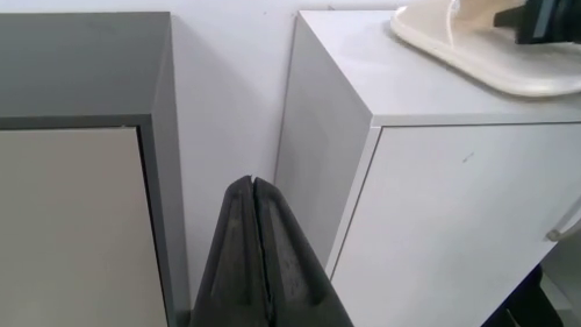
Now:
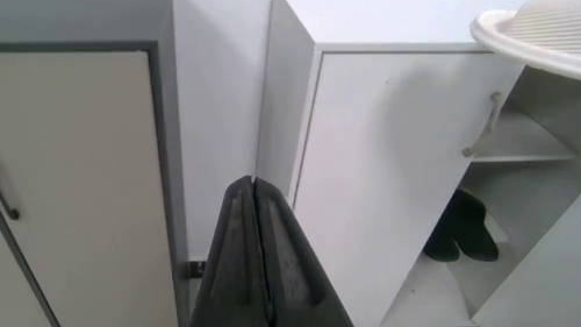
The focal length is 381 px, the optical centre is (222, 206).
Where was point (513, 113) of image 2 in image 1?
hidden
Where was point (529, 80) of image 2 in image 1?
hidden
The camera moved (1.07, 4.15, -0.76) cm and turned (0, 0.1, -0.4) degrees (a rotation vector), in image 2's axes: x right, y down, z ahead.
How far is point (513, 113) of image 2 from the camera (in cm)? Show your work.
Same point in image 1: hidden, so can't triangulate
Depth: about 67.4 cm
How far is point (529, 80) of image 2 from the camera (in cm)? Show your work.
Same point in image 1: hidden, so can't triangulate
Depth: about 67.7 cm
